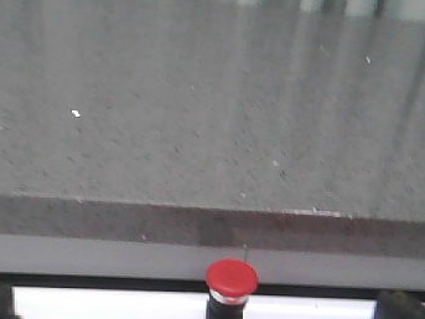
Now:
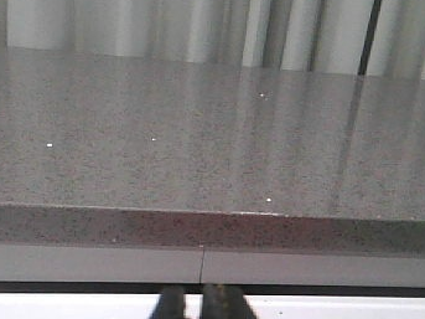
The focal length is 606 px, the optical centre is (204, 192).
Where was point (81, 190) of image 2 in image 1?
[107, 176]
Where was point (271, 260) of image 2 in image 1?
[328, 263]
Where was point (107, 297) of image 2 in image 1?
[135, 298]
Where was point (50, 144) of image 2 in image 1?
[76, 113]
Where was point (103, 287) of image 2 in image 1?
[131, 284]
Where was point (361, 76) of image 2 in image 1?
out of view
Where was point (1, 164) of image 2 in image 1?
[18, 138]
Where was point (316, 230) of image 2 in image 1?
[385, 233]
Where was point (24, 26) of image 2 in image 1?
out of view
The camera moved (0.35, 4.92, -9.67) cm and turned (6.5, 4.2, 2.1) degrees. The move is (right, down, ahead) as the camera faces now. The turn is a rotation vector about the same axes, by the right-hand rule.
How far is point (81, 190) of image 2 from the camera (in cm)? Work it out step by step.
In image 1: (107, 176)
Lens distortion: small
With the camera's turn undone = (107, 176) rotated by (-6.5, -4.2, -2.1) degrees = (61, 250)
Parallax in y = 250 - 190 = 60 px
Pixels from centre = 250 - 192 = 58 px
Depth = (focal length × move down - pixels from centre × move ahead) / parallax = (606 × 4.92 - 58 × (-9.67)) / 60 = (2981.52 - (-560.86)) / 60 = 3542.38 / 60 = 59.0 cm
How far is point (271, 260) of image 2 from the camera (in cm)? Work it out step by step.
In image 1: (328, 263)
Lens distortion: small
With the camera's turn undone = (328, 263) rotated by (-6.5, -4.2, -2.1) degrees = (288, 329)
Parallax in y = 329 - 260 = 69 px
Pixels from centre = 329 - 192 = 137 px
Depth = (focal length × move down - pixels from centre × move ahead) / parallax = (606 × 4.92 - 137 × (-9.67)) / 69 = (2981.52 - (-1324.79)) / 69 = 4306.31 / 69 = 62.4 cm
